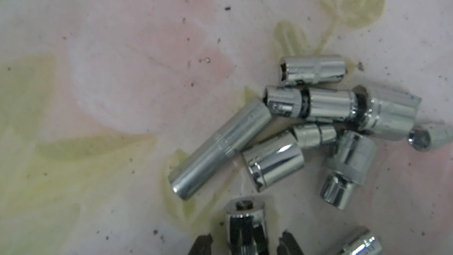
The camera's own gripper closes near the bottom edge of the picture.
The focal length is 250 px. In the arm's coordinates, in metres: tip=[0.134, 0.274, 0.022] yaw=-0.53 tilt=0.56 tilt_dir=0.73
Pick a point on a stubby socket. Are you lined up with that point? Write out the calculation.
Stubby socket: pixel (350, 160)
Where the gripper would land: (242, 247)
Error right in the picture: about 0.045 m
Error up in the picture: about 0.031 m
Picture right, in the arm's axes = (cos(yaw), sin(yaw)) = (cos(-0.53), sin(-0.53)) = (0.863, -0.506)
Picture up, in the arm's axes = (-sin(yaw), cos(yaw)) = (0.506, 0.863)
Move = error right * picture right + error up * picture up = 0.045 * (0.863, -0.506) + 0.031 * (0.506, 0.863) = (0.055, 0.004) m
New position = tip + move = (0.134, 0.274) + (0.055, 0.004) = (0.189, 0.278) m
Distance to move = sqrt(0.055^2 + 0.004^2) = 0.055 m
Lined up (within 0.02 m)? 0.055 >= 0.02, so no
